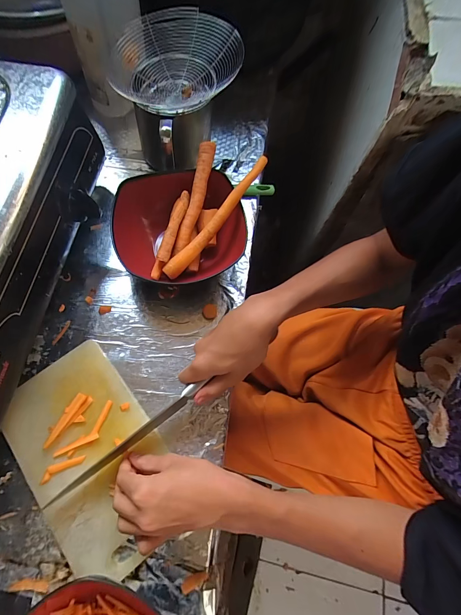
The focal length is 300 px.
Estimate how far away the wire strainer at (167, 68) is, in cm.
42.6
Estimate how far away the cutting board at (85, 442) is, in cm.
35.4
